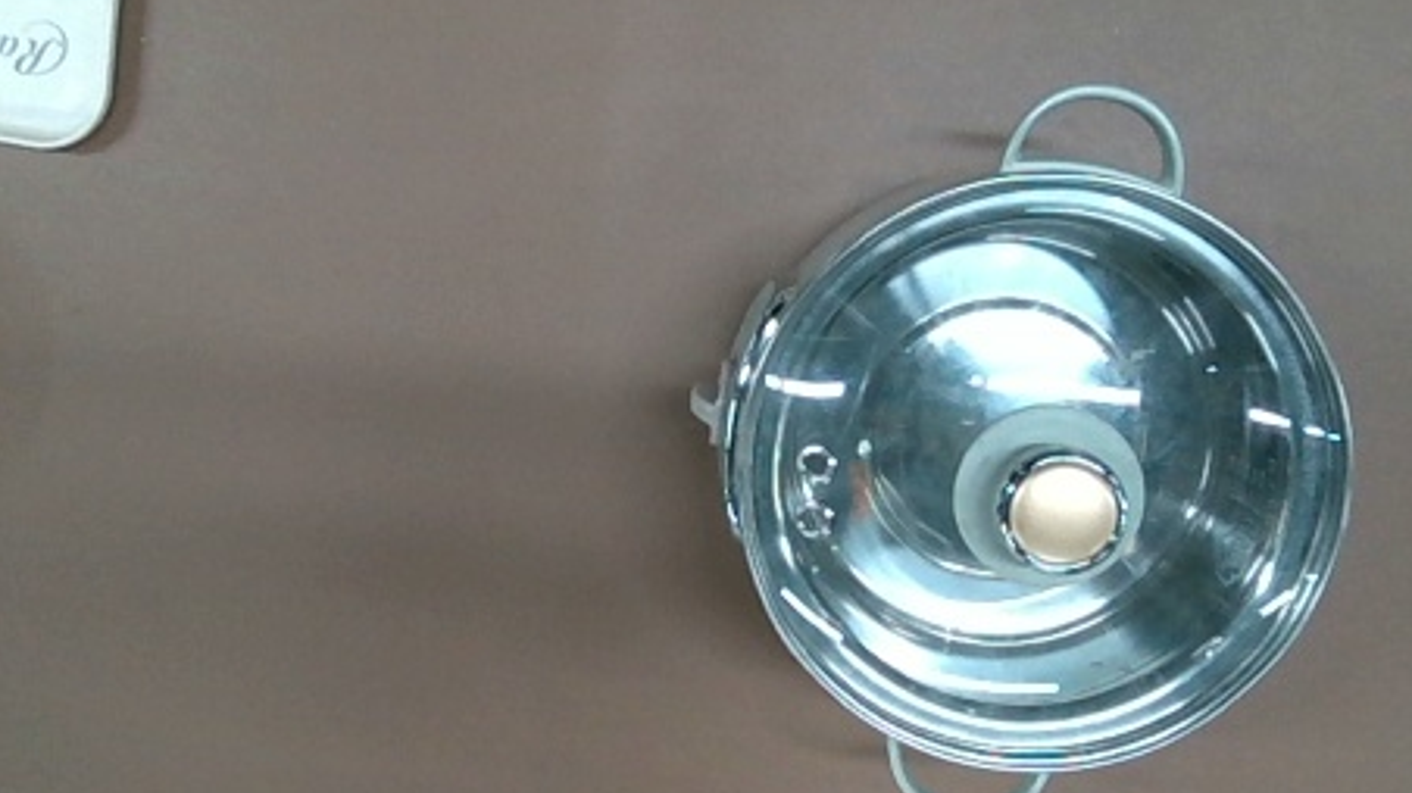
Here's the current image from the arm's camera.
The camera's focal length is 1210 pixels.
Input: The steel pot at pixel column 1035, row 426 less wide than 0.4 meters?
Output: yes
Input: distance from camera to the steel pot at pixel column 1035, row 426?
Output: 0.448 meters
